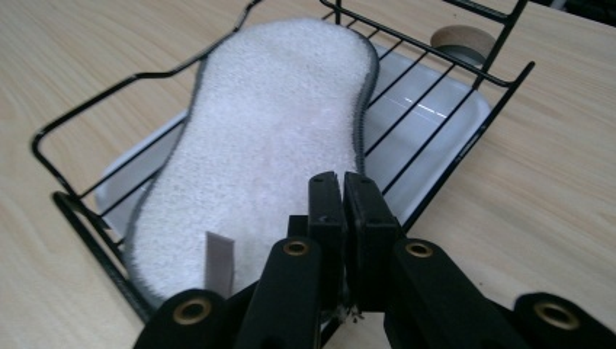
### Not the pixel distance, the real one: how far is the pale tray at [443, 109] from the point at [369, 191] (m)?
0.12

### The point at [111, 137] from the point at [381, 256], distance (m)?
0.21

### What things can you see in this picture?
A pale fuzzy pad with a dark edge, a black wire rack, a white tray, a small round object and black gripper jaws are on or above a wood-look table.

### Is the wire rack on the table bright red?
No, it's black.

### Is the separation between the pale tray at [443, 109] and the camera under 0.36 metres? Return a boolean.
True

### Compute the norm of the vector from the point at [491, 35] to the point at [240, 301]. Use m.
0.26

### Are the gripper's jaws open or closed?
The gripper's jaws are closed, or very nearly so.

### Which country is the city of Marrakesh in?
Morocco

